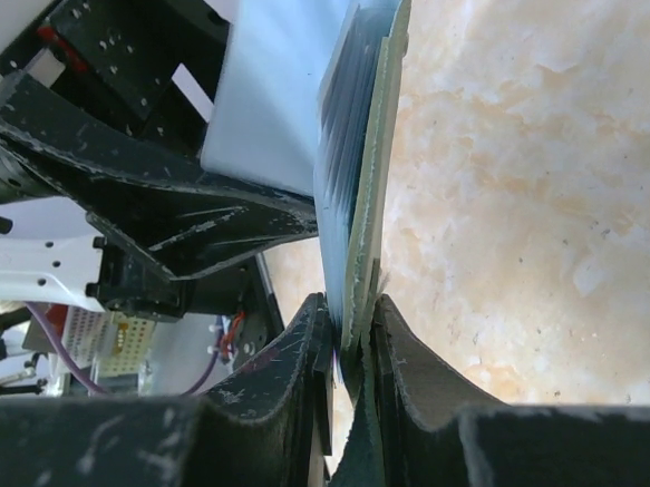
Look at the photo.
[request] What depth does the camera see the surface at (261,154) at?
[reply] 0.174 metres
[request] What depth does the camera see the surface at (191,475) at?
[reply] 0.034 metres
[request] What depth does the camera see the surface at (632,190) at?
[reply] 0.187 metres
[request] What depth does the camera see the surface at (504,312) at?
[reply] 0.237 metres
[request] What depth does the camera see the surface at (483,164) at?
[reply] 0.265 metres
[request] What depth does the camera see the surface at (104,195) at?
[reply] 0.190 metres
